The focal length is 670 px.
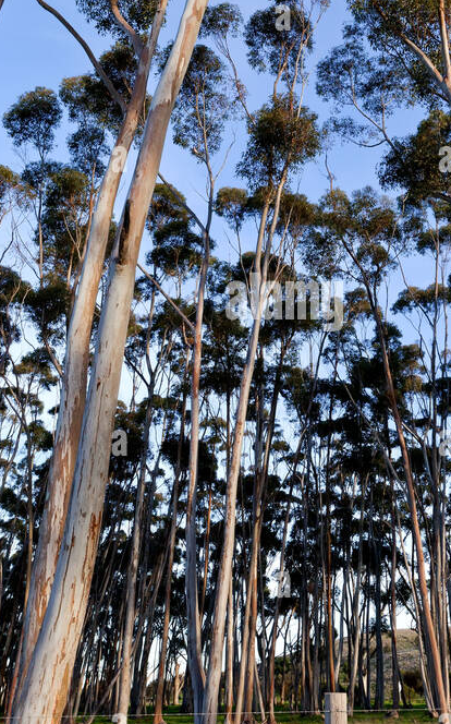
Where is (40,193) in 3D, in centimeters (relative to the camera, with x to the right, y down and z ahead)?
(-478, -444, 1793)

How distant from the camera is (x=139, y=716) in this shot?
2214cm

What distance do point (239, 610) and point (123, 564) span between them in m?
5.47

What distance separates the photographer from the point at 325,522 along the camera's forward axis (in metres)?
23.4

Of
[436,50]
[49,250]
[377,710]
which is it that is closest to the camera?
[436,50]

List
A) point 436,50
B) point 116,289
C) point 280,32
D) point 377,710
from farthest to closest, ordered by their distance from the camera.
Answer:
point 377,710 > point 280,32 > point 436,50 > point 116,289

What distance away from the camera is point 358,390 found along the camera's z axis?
71.9 ft

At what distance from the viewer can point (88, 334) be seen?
7999 millimetres

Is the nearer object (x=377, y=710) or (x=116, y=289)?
(x=116, y=289)

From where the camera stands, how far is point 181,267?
19166 mm

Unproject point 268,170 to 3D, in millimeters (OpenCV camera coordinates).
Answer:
(1027, -4443, 15337)

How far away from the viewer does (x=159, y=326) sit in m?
20.1

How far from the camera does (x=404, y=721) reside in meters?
17.2

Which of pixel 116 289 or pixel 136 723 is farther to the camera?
pixel 136 723

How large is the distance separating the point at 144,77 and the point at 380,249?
10.2m

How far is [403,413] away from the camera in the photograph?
2095 centimetres

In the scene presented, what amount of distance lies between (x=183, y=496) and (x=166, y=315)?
7.31 metres

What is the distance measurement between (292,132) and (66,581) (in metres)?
11.8

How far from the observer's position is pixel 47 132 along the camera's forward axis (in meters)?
17.6

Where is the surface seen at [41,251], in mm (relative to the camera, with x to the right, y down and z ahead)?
(-4539, -2795, 17145)

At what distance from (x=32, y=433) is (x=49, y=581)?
45.4 ft

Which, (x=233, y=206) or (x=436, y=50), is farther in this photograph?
(x=233, y=206)

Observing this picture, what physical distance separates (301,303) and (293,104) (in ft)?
16.6
